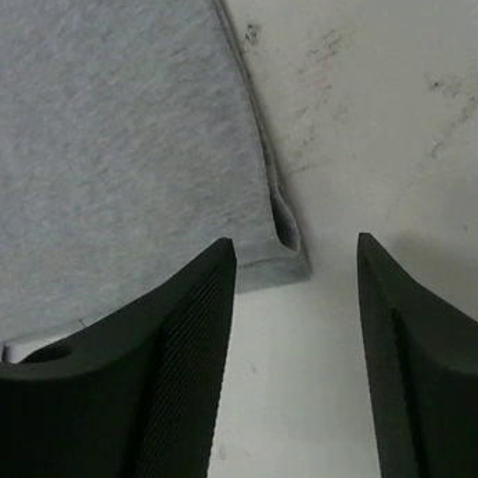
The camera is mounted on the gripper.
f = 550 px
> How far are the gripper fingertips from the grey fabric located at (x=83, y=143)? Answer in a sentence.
The grey fabric is 14.1 centimetres away.
